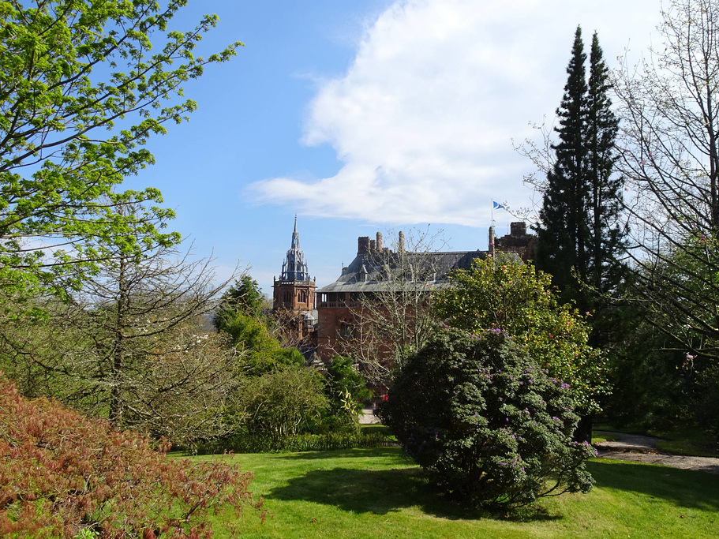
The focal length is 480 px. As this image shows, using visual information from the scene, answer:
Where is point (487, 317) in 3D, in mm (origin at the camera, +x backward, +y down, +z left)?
(-11951, 1205, -3203)

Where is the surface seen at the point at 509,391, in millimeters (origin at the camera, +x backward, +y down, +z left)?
(-8023, 2058, -2525)

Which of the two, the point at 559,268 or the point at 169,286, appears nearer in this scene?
the point at 169,286

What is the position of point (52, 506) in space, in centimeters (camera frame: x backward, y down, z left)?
(-411, 199, 257)

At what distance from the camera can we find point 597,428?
89.3 feet

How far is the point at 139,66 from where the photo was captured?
821 cm

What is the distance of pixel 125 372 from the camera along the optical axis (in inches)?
372

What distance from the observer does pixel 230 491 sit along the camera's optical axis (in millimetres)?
5821

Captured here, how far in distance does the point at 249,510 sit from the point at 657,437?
21.7m

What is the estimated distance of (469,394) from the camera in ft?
25.7

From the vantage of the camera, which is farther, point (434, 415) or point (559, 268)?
point (559, 268)

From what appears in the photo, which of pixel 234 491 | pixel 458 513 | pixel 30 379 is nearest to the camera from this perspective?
pixel 234 491

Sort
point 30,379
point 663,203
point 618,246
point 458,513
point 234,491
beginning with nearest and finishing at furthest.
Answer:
point 234,491
point 458,513
point 30,379
point 663,203
point 618,246

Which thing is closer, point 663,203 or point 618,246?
point 663,203

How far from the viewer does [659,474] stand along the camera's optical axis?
12.2 meters

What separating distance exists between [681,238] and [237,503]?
17190mm

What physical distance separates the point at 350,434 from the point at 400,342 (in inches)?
138

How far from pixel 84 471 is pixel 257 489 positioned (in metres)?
4.70

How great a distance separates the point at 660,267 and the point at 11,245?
18592 mm

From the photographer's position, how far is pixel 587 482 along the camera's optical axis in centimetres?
797

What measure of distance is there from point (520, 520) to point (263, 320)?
21105 millimetres

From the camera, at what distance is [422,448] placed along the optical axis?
7879 mm

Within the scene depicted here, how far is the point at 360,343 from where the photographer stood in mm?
20632
